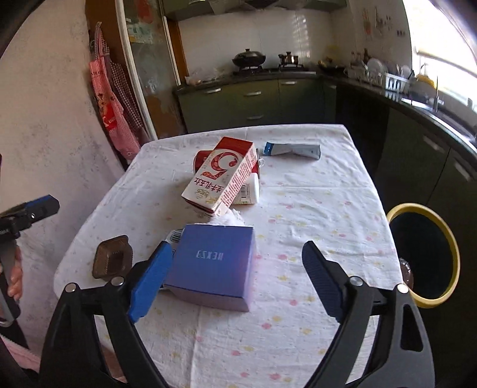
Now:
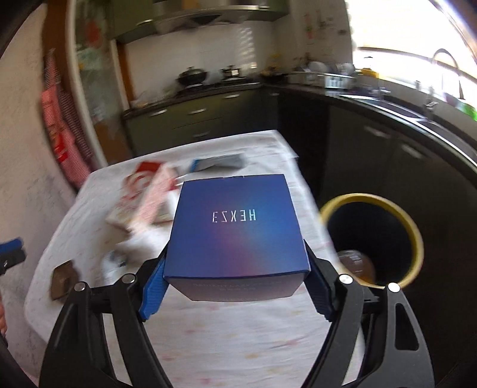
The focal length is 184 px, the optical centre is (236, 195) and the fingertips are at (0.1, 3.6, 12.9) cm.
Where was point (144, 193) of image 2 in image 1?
[231, 172]
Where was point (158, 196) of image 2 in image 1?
[242, 177]
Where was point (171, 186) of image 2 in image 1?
[255, 168]
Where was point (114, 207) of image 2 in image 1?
[190, 184]
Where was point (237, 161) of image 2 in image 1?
[314, 151]
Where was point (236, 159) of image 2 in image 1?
[313, 150]
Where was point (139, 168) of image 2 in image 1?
[220, 145]
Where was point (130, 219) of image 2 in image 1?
[214, 199]
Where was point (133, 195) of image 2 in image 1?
[216, 173]
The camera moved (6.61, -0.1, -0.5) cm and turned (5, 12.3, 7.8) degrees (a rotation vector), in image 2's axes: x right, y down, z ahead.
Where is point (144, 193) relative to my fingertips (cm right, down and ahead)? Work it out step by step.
Match in image 1: (231, 172)
Lens distortion: too large to triangulate
Estimated depth ≈ 22.5 cm
Right of the camera ≈ -12.4 cm
Down from the camera ≈ -0.3 cm
From the fingertips = (right, down, depth) - fingertips = (-12.4, -0.3, 22.5) - (0.1, 3.6, 12.9) = (-12.5, -3.9, 9.6) cm
Between the fingers? no
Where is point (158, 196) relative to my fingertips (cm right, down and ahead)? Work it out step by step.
Match in image 1: (242, 177)
Lens distortion: too large to triangulate
Estimated depth ≈ 24.3 cm
Right of the camera ≈ -11.1 cm
Down from the camera ≈ 0.1 cm
From the fingertips = (right, down, depth) - fingertips = (-11.1, 0.1, 24.3) - (0.1, 3.6, 12.9) = (-11.2, -3.5, 11.4) cm
Between the fingers? no
